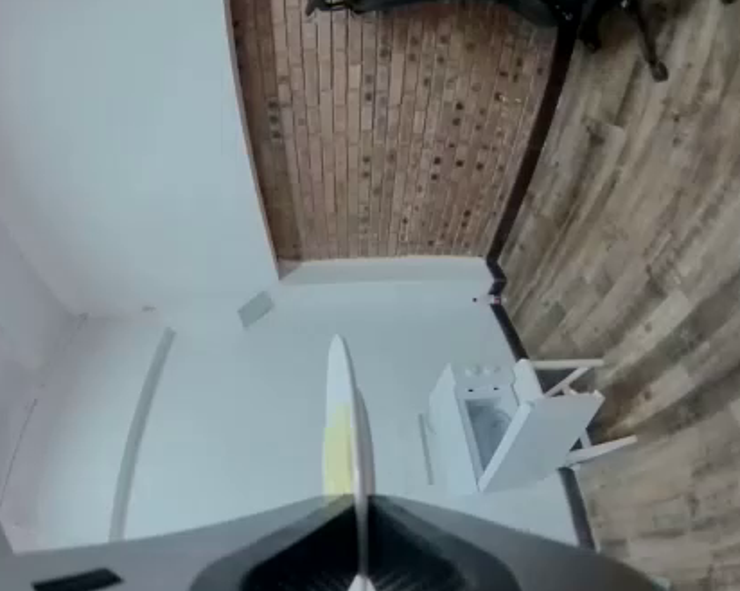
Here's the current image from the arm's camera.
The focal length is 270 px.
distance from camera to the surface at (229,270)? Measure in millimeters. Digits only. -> 1393
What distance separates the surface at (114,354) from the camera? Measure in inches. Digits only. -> 47.2
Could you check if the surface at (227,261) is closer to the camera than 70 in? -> Yes.
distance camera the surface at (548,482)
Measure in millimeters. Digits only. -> 889
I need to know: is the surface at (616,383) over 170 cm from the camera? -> No.
